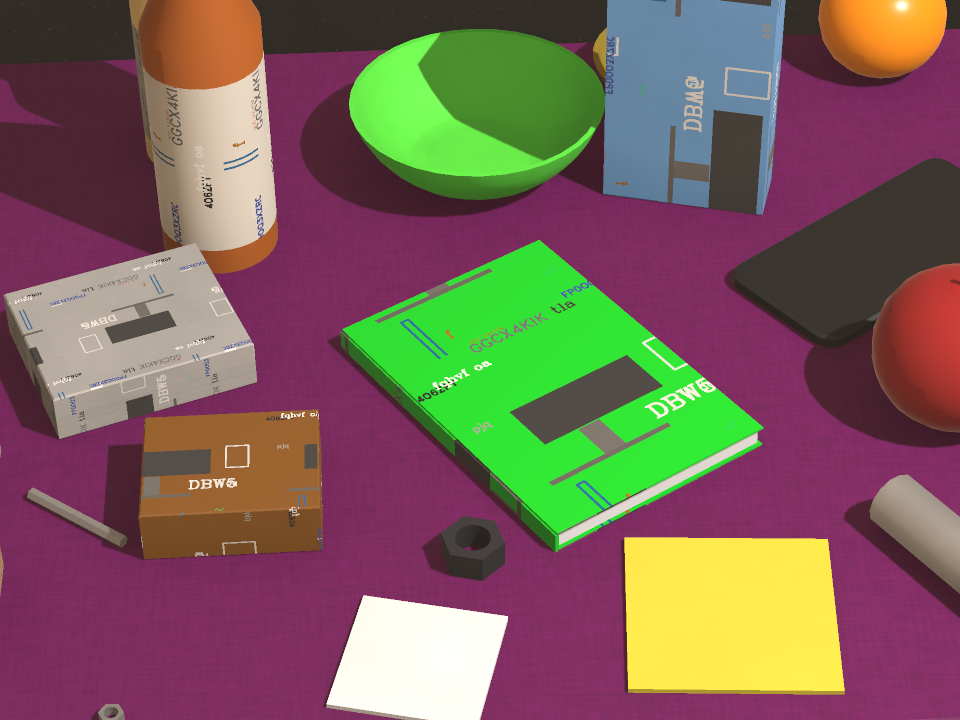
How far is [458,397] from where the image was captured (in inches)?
49.07

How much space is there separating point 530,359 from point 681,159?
16.1cm

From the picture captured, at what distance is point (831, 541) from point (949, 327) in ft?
0.369

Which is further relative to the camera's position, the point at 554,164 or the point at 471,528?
the point at 554,164

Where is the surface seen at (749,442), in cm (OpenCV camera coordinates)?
(12.8, 3.9, 123.1)

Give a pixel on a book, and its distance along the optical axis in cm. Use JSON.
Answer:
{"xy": [550, 393], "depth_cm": 124.8}

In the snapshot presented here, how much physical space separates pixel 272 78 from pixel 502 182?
199 mm

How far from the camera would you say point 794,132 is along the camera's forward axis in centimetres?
142.7

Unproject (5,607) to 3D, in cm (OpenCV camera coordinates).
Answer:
(-21.2, 11.1, 116.0)

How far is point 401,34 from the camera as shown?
1.686 m

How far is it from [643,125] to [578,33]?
354 millimetres

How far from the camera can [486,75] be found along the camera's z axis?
1.437 m

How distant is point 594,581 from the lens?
3.831 feet

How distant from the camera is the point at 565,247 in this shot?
1352mm

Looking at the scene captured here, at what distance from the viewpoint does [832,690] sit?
111.3cm

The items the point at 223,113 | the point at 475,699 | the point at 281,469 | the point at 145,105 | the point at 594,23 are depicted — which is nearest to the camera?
the point at 475,699

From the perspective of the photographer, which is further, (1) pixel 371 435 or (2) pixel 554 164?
(2) pixel 554 164

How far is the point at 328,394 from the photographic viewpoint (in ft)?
4.155

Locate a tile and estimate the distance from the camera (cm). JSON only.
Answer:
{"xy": [731, 616], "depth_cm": 114.7}
